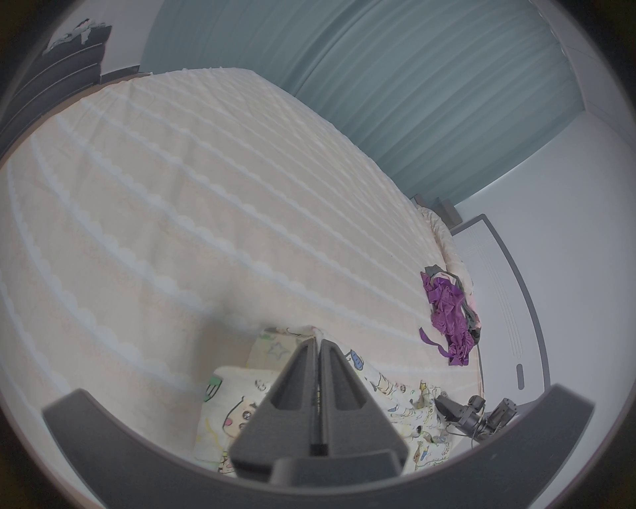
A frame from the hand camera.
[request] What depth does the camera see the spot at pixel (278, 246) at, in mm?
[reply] 254 millimeters
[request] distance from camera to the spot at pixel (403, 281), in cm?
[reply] 46.3 centimeters
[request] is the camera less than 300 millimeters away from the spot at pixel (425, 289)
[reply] no
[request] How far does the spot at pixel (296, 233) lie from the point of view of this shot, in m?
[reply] 0.290 meters
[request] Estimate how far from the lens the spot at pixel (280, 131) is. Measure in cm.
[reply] 43.7 centimeters
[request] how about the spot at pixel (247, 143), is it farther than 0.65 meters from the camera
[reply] no
